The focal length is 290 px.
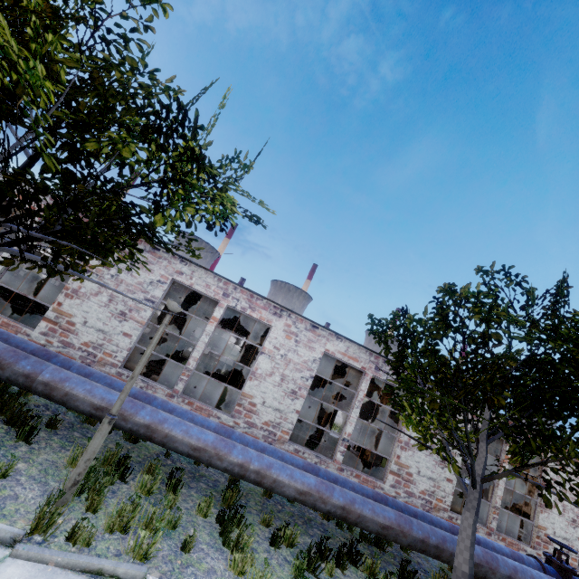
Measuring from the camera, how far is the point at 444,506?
33.0 feet

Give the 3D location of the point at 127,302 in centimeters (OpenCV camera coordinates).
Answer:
(-510, 41, 909)

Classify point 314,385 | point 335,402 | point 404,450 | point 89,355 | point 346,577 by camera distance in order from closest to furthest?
point 346,577 → point 89,355 → point 404,450 → point 335,402 → point 314,385

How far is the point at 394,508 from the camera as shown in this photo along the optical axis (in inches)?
292

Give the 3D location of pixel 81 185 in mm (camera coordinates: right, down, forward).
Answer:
(-2444, -1219, 3408)

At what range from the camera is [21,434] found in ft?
17.0

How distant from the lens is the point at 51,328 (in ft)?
27.9

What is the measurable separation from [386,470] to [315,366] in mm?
4342

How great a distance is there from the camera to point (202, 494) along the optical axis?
6.28 metres

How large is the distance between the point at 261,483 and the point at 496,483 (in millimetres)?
10070

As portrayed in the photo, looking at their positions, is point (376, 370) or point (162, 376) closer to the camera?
point (376, 370)

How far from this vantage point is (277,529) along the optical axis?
5633mm

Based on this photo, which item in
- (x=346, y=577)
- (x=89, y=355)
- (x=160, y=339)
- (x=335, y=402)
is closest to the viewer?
(x=346, y=577)

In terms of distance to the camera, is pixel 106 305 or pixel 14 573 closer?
pixel 14 573

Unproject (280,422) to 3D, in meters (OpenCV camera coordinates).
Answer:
(-0.28, 4.31, 9.41)

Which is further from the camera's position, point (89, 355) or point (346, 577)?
point (89, 355)

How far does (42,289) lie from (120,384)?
18164 millimetres

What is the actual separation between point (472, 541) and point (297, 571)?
326cm

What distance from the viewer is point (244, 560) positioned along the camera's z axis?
14.6ft

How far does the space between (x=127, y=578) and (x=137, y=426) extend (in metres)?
2.46

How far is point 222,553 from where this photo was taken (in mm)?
4789

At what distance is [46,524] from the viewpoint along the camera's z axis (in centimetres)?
365

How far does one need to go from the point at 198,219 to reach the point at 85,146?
1.57 m
